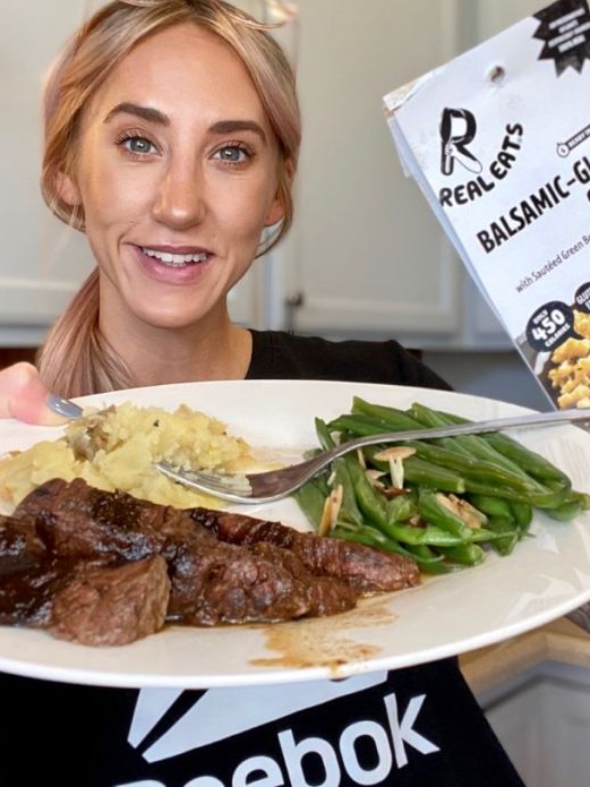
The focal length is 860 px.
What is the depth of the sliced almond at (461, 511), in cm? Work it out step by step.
Edges: (437, 492), (481, 527)
Actual span: about 2.9 cm
Span in the image = sqrt((481 - 437)^2 + (527 - 492)^2) = 56 px
Depth = focal length * actual span / span in the image = 860 * 2.9 / 56 = 44.5 cm
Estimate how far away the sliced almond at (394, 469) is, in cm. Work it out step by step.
Edges: (397, 446), (397, 489)
Actual span: about 2.3 cm
Span in the image = 489 - 446 = 43 px
Depth = focal length * actual span / span in the image = 860 * 2.3 / 43 = 46.0 cm
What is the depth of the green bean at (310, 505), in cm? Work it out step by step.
Edges: (301, 487), (320, 527)
Actual span: about 2.4 cm
Span in the image = sqrt((320 - 301)^2 + (527 - 487)^2) = 44 px
Depth = focal length * actual span / span in the image = 860 * 2.4 / 44 = 46.9 cm
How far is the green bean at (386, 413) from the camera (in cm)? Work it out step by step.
Edges: (351, 408), (422, 428)
Actual span: about 4.1 cm
Span in the image = sqrt((422 - 351)^2 + (428 - 408)^2) = 74 px
Depth = focal length * actual span / span in the image = 860 * 4.1 / 74 = 47.6 cm
